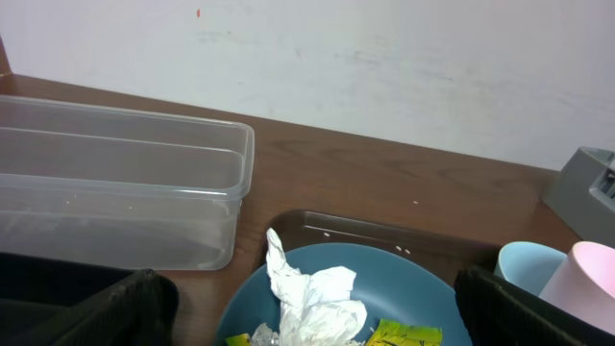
[request] To drag the light-blue bowl at [530, 260] away from the centre of the photo, which way should it be pulled, left or right?
[reply] Right
[request] To hold on to the light-blue bowl at [530, 260] for as long as possible while panning, which way should the camera go, right or left?
[reply] Right
